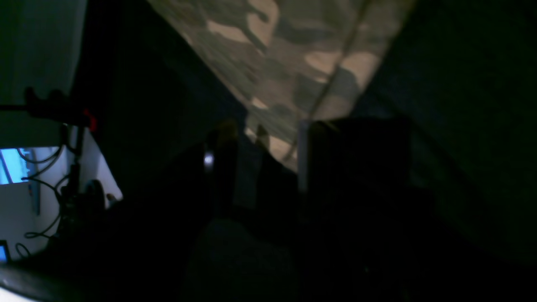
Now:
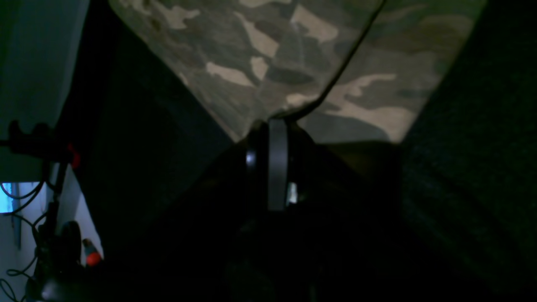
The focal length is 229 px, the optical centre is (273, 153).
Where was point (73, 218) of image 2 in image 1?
[95, 177]
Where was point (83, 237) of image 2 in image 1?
[105, 192]
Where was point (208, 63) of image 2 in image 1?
[209, 22]
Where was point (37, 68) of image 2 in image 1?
[46, 35]
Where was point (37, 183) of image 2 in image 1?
[55, 148]
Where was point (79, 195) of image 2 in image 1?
[99, 156]
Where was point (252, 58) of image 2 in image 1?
[248, 15]
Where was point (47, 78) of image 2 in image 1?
[57, 45]
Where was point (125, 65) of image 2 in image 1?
[131, 29]
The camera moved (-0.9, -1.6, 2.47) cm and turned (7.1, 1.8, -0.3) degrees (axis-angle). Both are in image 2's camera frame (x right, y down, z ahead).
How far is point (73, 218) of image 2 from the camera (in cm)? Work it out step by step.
Match in image 1: (95, 177)
Lens distortion: small
Corrected for the turn = (95, 177) rotated by (-7.1, -1.8, 0.3) degrees = (79, 206)
Parallax in y = 206 - 218 = -12 px
Pixels from centre = 206 - 153 = 53 px
Depth = (focal length * move down - pixels from centre * move ahead) / parallax = (229 * (-1.6) - 53 * 2.47) / (-12) = (-366.4 - 130.91) / (-12) = -497.31 / (-12) = 41.4 cm
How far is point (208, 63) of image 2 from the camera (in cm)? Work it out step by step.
Match in image 1: (209, 22)
Lens distortion: small
Corrected for the turn = (209, 22) rotated by (-7.1, -1.8, 0.3) degrees = (206, 56)
Parallax in y = 56 - 63 = -7 px, too small to triangulate
Depth: about 17.3 cm
